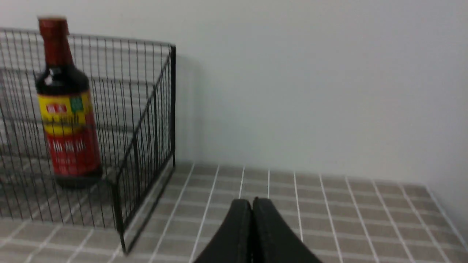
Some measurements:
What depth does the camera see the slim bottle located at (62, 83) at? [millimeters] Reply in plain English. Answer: The range from the camera to the slim bottle located at (62, 83) is 416mm.
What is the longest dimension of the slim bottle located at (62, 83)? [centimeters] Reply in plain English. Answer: The estimate for the length of the slim bottle located at (62, 83) is 23.9cm.
